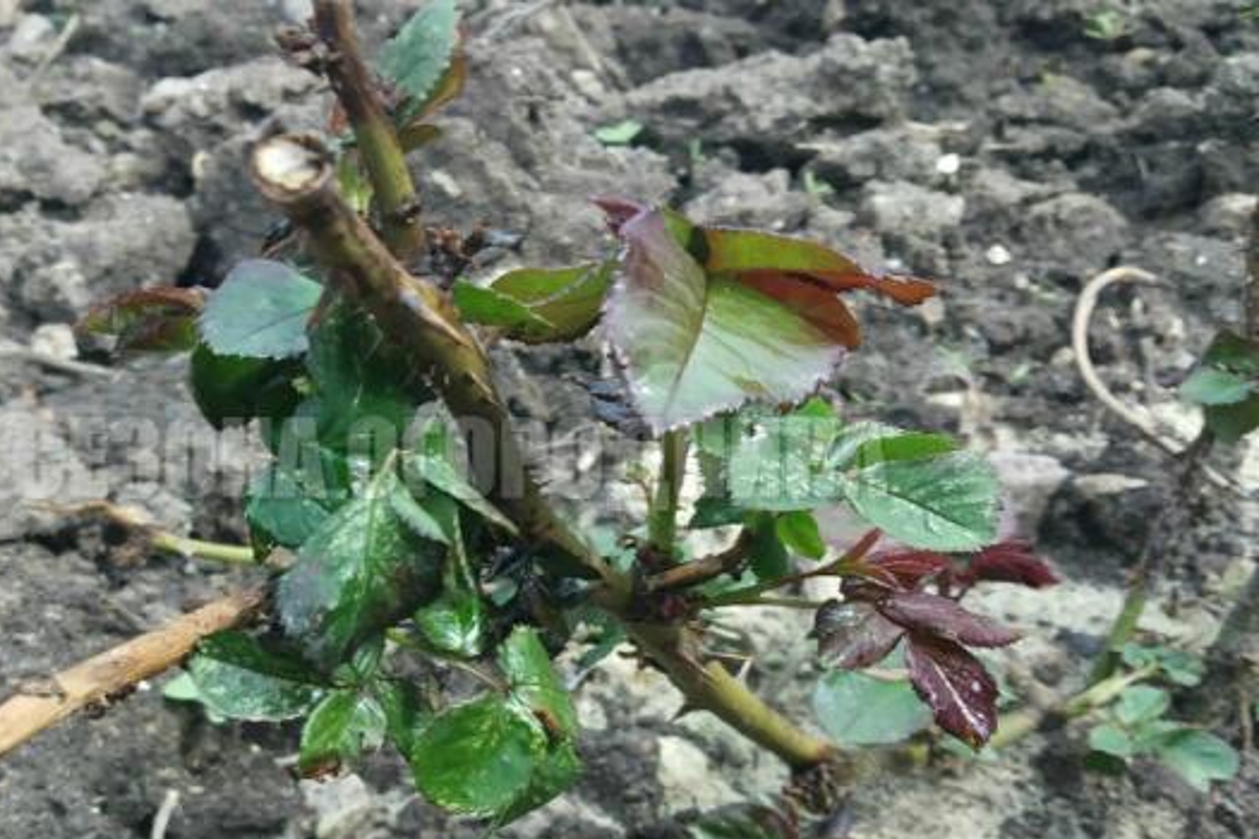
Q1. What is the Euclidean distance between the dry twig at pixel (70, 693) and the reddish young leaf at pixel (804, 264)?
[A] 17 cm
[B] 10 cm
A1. A

